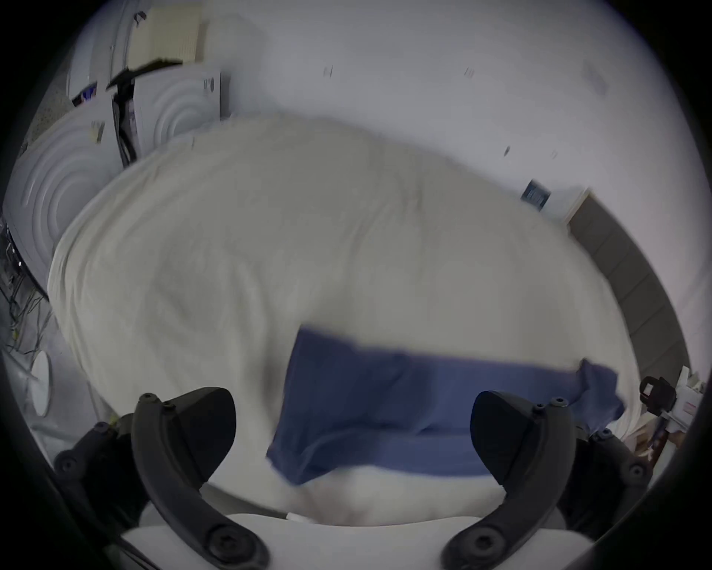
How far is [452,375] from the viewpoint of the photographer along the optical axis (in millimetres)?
227

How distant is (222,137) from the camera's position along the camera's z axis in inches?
19.82

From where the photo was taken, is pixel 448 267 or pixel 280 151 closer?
pixel 448 267

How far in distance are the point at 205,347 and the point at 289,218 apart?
0.23 metres

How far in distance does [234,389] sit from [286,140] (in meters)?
0.69

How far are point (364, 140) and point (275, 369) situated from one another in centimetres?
84.3

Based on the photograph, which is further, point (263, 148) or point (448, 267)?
point (263, 148)

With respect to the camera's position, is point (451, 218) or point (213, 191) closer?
point (213, 191)

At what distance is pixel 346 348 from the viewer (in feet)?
0.72

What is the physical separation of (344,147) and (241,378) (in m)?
0.67

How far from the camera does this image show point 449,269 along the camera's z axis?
0.34 metres

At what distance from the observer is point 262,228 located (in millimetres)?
292

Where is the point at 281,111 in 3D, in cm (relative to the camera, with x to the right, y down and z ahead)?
(-41.6, -96.7, 85.8)

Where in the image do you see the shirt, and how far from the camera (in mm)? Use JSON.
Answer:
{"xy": [404, 386], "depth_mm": 211}

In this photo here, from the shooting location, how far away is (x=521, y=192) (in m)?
0.89

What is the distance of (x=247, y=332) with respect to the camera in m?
0.20

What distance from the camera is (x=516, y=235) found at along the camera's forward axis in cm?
53.0

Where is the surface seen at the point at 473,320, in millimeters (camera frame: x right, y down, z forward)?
(177, 52, 285)
